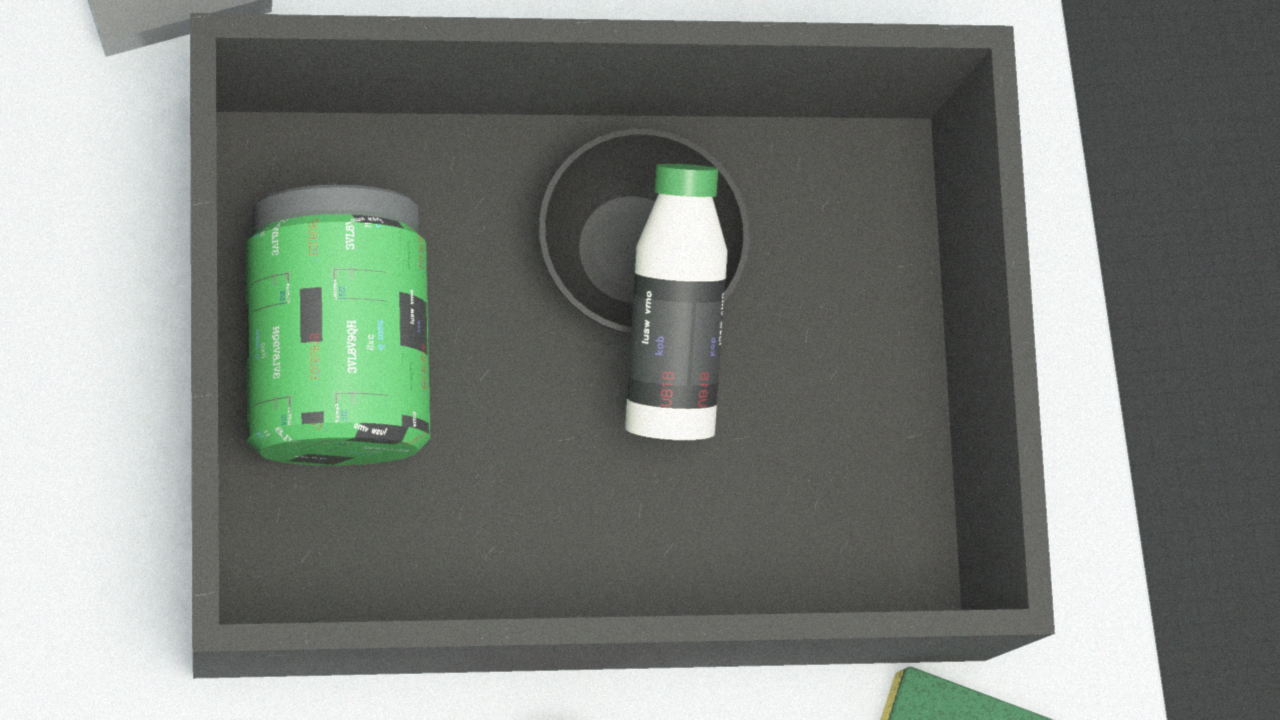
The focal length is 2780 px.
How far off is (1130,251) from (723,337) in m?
1.007

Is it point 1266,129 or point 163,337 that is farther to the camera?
point 1266,129

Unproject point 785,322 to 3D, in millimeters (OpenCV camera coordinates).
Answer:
(75, -19, 1439)

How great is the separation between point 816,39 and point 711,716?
341 mm

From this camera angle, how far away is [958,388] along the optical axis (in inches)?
56.07

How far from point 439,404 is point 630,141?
165mm

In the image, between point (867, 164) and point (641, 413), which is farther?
point (867, 164)

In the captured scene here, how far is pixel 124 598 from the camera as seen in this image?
1.360m

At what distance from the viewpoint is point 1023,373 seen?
1329 mm

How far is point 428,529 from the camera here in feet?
4.552

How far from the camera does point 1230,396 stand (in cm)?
234.9

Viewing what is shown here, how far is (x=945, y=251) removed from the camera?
1.448 meters

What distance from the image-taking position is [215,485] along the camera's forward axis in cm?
125.9

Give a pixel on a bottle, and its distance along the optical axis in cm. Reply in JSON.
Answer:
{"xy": [677, 309], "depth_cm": 133.9}

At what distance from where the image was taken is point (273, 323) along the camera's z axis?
132.2 centimetres

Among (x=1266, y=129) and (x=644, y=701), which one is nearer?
(x=644, y=701)

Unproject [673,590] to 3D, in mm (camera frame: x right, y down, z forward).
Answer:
(17, 116, 1400)

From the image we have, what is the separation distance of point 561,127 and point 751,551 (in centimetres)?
24.1
